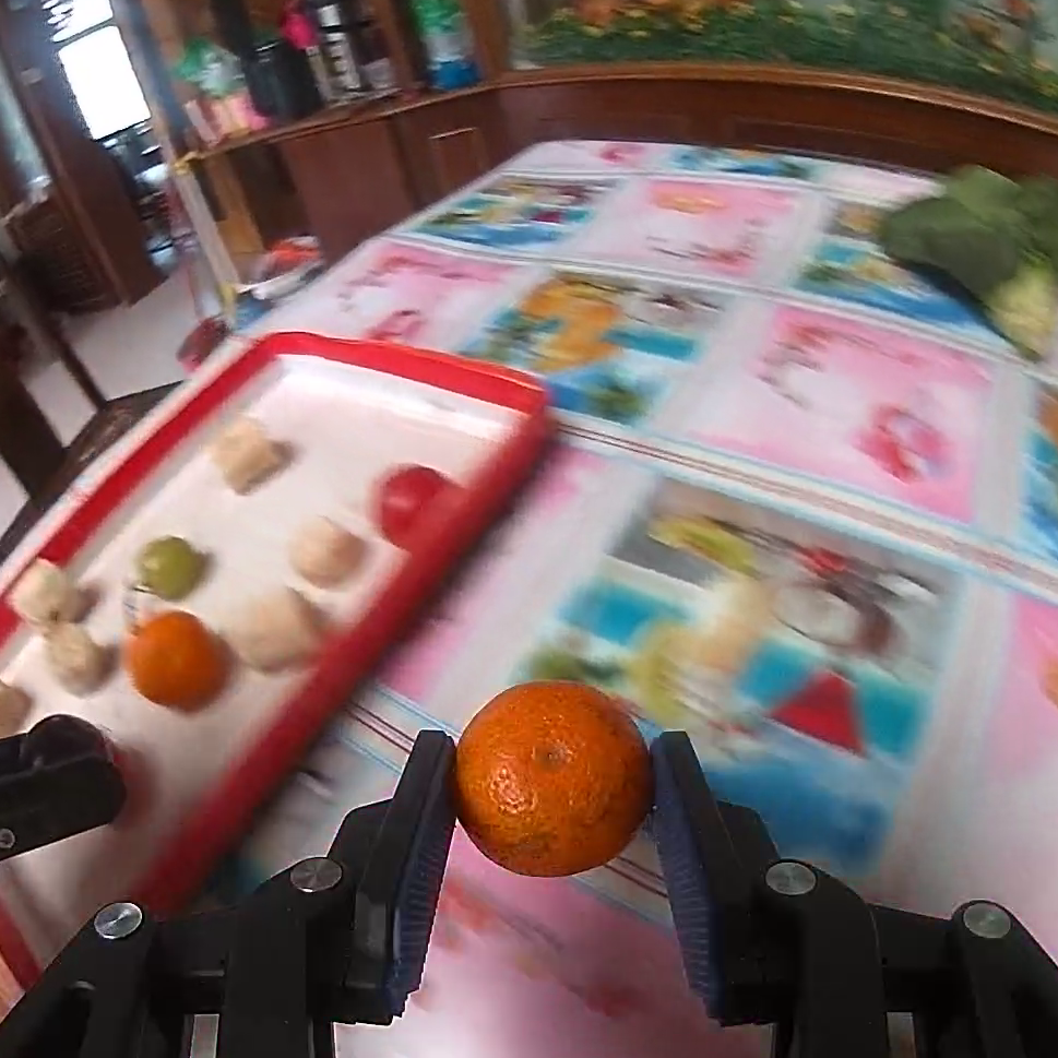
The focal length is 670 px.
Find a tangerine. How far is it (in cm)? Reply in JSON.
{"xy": [553, 777], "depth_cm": 10.6}
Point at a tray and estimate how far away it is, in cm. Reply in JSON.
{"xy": [440, 545], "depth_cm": 22.2}
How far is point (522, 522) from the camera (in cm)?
25.4
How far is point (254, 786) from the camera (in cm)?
18.2
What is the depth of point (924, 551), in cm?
20.9
